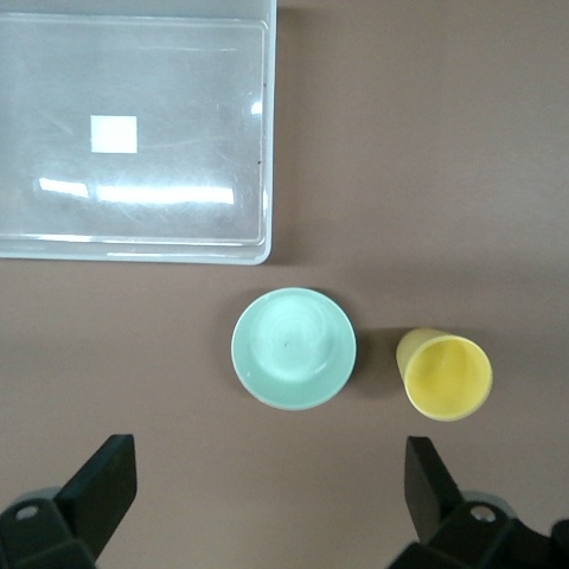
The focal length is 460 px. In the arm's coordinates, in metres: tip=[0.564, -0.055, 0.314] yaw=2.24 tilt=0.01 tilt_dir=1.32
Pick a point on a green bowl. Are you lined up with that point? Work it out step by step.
Green bowl: pixel (293, 338)
Going straight down, the gripper lands at: (288, 320)
Offset right in the image: about 0.005 m
Offset up in the image: about -0.019 m
Image right, in the arm's axes = (cos(yaw), sin(yaw)) = (cos(2.24), sin(2.24)) = (-0.620, 0.784)
Image up, in the arm's axes = (-sin(yaw), cos(yaw)) = (-0.784, -0.620)
Move = offset right * image right + offset up * image up = 0.005 * (-0.620, 0.784) + (-0.019) * (-0.784, -0.620) = (0.012, 0.016) m
Goal = tip + move = (0.564, -0.055) + (0.012, 0.016) = (0.576, -0.039) m
Distance to move = sqrt(0.012^2 + 0.016^2) = 0.02000 m
Lined up (within 0.02 m)? 0.02000 >= 0.02, so no
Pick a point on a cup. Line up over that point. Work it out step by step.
Cup: pixel (446, 372)
Going straight down, the gripper lands at: (288, 320)
Offset right in the image: about 0.158 m
Offset up in the image: about -0.051 m
Image right, in the arm's axes = (cos(yaw), sin(yaw)) = (cos(2.24), sin(2.24)) = (-0.620, 0.784)
Image up, in the arm's axes = (-sin(yaw), cos(yaw)) = (-0.784, -0.620)
Move = offset right * image right + offset up * image up = 0.158 * (-0.620, 0.784) + (-0.051) * (-0.784, -0.620) = (-0.058, 0.155) m
Goal = tip + move = (0.564, -0.055) + (-0.058, 0.155) = (0.506, 0.100) m
Distance to move = sqrt((-0.058)^2 + 0.155^2) = 0.165 m
Lined up to begin with (within 0.02 m)? 0.165 >= 0.02, so no
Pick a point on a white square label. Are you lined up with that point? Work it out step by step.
White square label: pixel (112, 133)
Going straight down, the gripper lands at: (288, 320)
Offset right in the image: about -0.172 m
Offset up in the image: about 0.193 m
Image right, in the arm's axes = (cos(yaw), sin(yaw)) = (cos(2.24), sin(2.24)) = (-0.620, 0.784)
Image up, in the arm's axes = (-sin(yaw), cos(yaw)) = (-0.784, -0.620)
Move = offset right * image right + offset up * image up = -0.172 * (-0.620, 0.784) + 0.193 * (-0.784, -0.620) = (-0.045, -0.255) m
Goal = tip + move = (0.564, -0.055) + (-0.045, -0.255) = (0.519, -0.310) m
Distance to move = sqrt((-0.045)^2 + (-0.255)^2) = 0.259 m
Lined up (within 0.02 m)? 0.259 >= 0.02, so no
